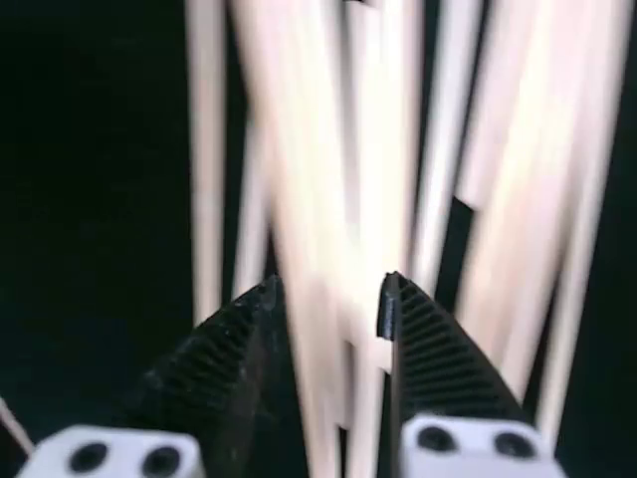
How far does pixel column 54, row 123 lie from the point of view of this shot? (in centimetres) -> 14.6 cm
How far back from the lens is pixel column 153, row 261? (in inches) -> 6.2 in
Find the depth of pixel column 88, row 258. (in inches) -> 6.1 in
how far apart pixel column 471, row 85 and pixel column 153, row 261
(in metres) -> 0.123 m
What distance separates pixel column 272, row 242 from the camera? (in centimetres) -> 15.8 cm
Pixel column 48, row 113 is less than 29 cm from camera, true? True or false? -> true
